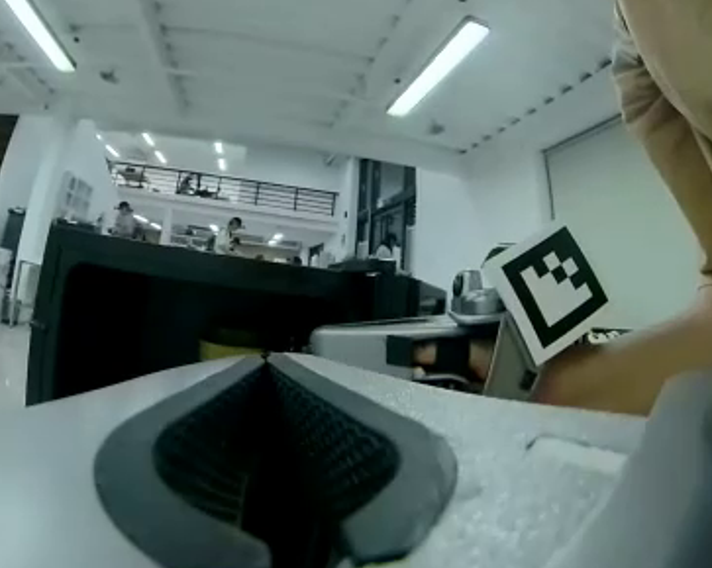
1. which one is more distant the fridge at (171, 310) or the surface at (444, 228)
surface at (444, 228)
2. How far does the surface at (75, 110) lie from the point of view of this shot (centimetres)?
216.6
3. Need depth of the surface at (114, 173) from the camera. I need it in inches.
129.6
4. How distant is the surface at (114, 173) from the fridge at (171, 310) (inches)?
180.6
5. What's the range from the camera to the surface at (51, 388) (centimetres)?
22.0
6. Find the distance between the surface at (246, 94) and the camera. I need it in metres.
2.635
